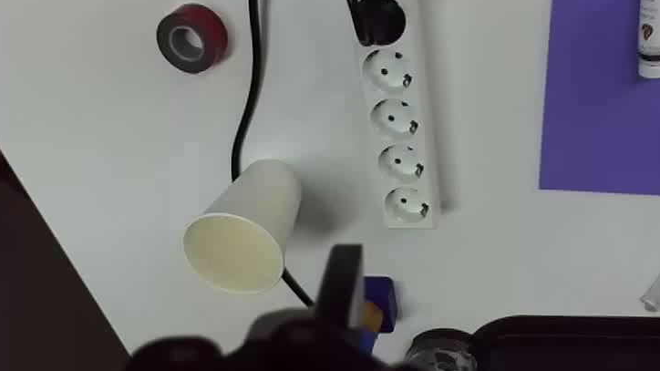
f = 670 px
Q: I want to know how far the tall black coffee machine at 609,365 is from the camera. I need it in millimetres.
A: 634 millimetres
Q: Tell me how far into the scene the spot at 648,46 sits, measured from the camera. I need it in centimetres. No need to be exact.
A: 47 centimetres
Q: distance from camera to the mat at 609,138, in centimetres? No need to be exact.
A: 54 centimetres
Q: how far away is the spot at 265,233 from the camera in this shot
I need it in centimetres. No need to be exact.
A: 56 centimetres
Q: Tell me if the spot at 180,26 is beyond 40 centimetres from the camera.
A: yep
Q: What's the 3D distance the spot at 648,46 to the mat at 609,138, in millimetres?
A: 95 millimetres
